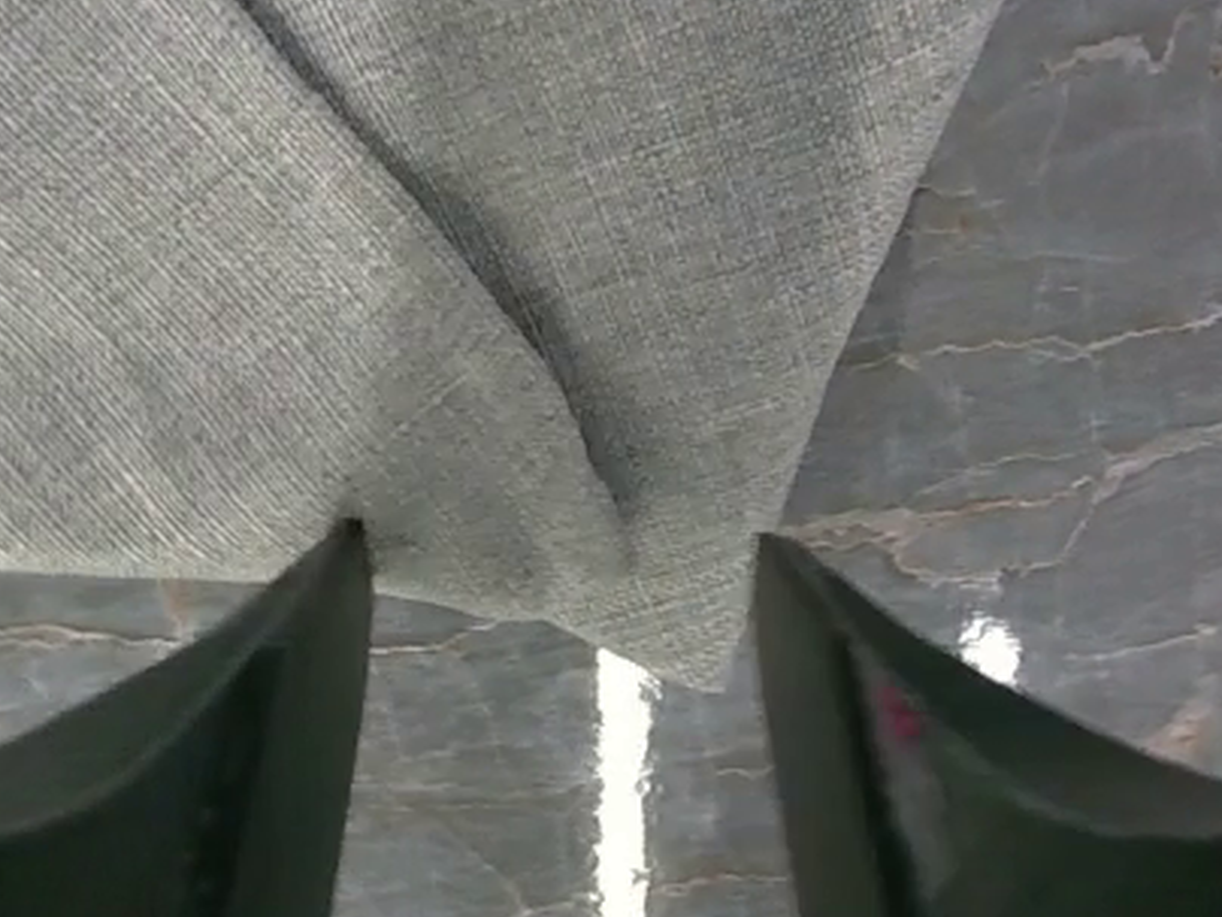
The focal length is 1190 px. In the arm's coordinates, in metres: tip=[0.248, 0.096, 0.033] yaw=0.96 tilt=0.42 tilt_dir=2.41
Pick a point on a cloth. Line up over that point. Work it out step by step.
Cloth: pixel (207, 110)
Spot straight below the gripper: (556, 519)
Error right in the image ~ -0.042 m
Error up in the image ~ 0.053 m
Image right, in the arm's axes = (cos(yaw), sin(yaw)) = (cos(0.96), sin(0.96)) = (0.574, 0.819)
Image up, in the arm's axes = (-sin(yaw), cos(yaw)) = (-0.819, 0.574)
Move = error right * image right + error up * image up = -0.042 * (0.574, 0.819) + 0.053 * (-0.819, 0.574) = (-0.068, -0.004) m
Goal = tip + move = (0.248, 0.096) + (-0.068, -0.004) = (0.180, 0.092) m
Distance to move = sqrt((-0.068)**2 + (-0.004)**2) = 0.068 m
Lined up already (within 0.02 m)? 0.068 >= 0.02, so no
